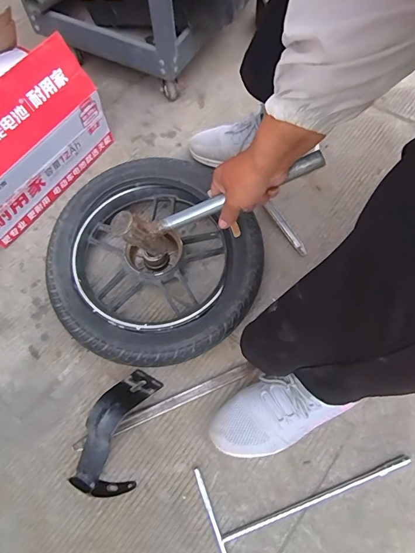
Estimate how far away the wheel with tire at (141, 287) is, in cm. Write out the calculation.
Edge pixels: (45, 261), (264, 261)
Real size across the view ~ 36.7 cm
Size in pixels = 264 - 45 = 219 px
Focal length ~ 390 px
Depth = focal length * real size / size in pixels = 390 * 36.7 / 219 = 65.4 cm
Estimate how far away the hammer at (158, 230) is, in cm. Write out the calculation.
Edge pixels: (112, 233), (325, 165)
Real size across the view ~ 31.3 cm
Size in pixels = sqrt((325 - 112)**2 + (233 - 165)**2) = 224 px
Depth = focal length * real size / size in pixels = 390 * 31.3 / 224 = 54.5 cm
